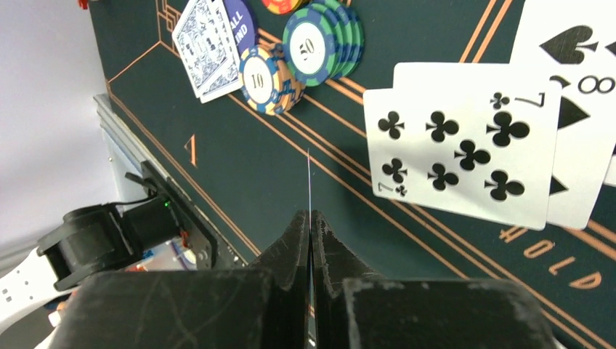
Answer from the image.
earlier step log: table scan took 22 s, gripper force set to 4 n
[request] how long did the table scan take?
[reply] the table scan took 22 s.
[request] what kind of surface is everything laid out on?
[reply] it's a dark green table mat with orange lines and lettering, like a casino table.
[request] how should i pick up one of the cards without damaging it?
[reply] slide it to get hold of an edge and grip it lightly so it doesn't bend or crease.
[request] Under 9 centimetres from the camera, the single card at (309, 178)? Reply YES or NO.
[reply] NO
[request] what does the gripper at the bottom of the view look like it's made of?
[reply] black plastic or rubber, by the look of it
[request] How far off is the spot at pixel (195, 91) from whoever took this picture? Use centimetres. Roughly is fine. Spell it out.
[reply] thirty centimetres
